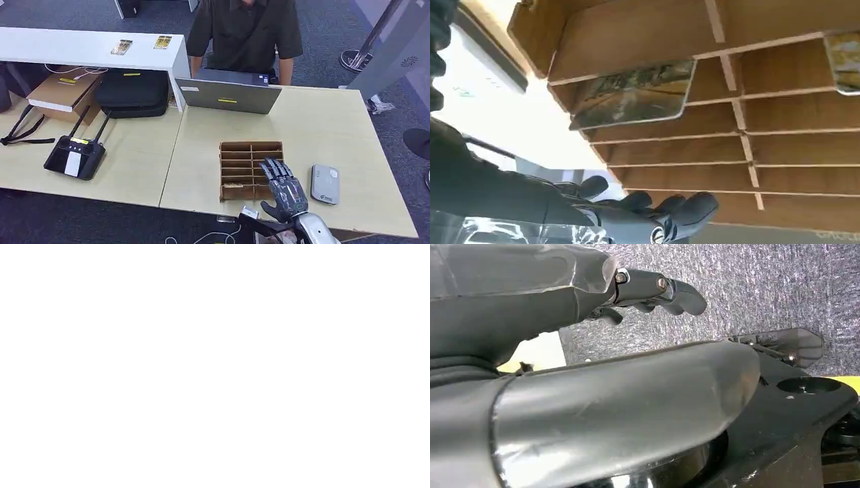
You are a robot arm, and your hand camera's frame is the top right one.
Which is at less depth: the spot at (x=716, y=97) or the spot at (x=518, y=134)?
Answer: spot at (x=716, y=97)
Which one's nearer, the spot at (x=792, y=101) or the card near (x=636, y=97)?
Answer: card near (x=636, y=97)
Depth reading at the spot at (x=548, y=109)? Give it in cm. Number only.
Answer: 38.7
Camera-wise, the spot at (x=754, y=236) or the spot at (x=606, y=41), which is closer?
Answer: spot at (x=606, y=41)
How far is the spot at (x=642, y=132) from where the picture was taken? Give it in cm. Number only.
Answer: 17.6
what is distance between the spot at (x=716, y=97) and the card near (x=636, y=97)
Give it in cm. Number only.
Answer: 3.9
how far apart the spot at (x=792, y=101) and the spot at (x=548, y=109)
Give it in cm. Number only.
Answer: 31.4
